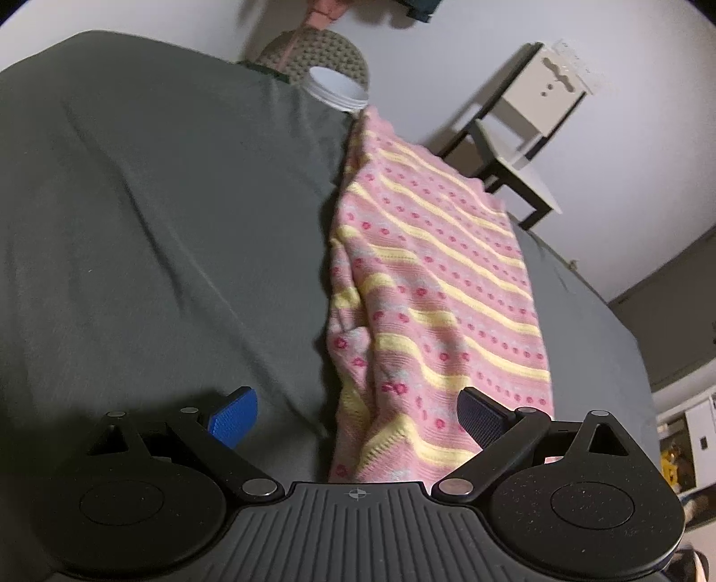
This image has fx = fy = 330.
Input: What is the direct line distance between point <604, 445> and point <449, 45>? [cm]
Output: It comes to 155.3 cm.
Input: Need the closer of point <449, 45> and point <323, 279> to the camera.
Output: Point <323, 279> is nearer the lens.
Input: between point <604, 445> and point <366, 176> which is further from camera
Output: Point <366, 176>, it's more distant.
